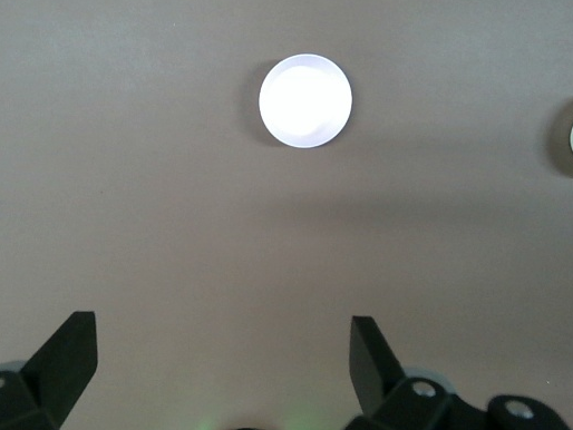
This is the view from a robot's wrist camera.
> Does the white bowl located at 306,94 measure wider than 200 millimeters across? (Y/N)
N
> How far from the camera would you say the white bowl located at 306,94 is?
0.596 meters
